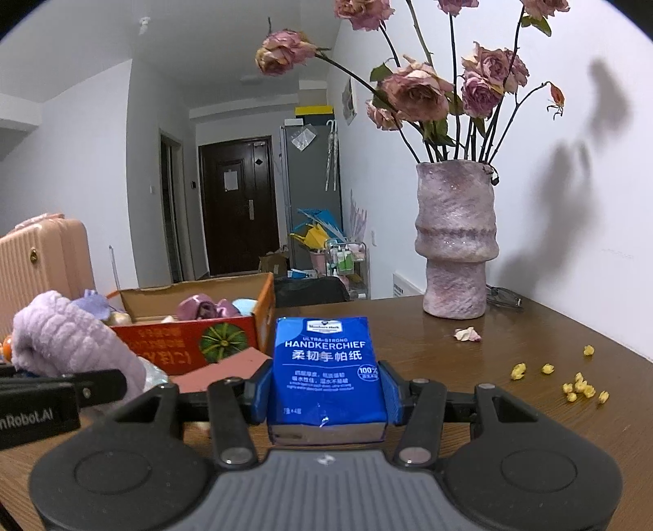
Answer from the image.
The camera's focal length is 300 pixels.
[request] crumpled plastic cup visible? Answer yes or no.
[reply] no
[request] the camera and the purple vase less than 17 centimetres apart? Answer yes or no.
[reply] no
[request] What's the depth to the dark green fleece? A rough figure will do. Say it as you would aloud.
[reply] no dark green fleece in view
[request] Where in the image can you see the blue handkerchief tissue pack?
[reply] (326, 367)
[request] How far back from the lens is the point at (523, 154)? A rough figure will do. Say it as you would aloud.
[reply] forty-six centimetres
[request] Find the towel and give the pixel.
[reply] (69, 339)
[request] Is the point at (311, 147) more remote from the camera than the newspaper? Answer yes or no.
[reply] no newspaper in view
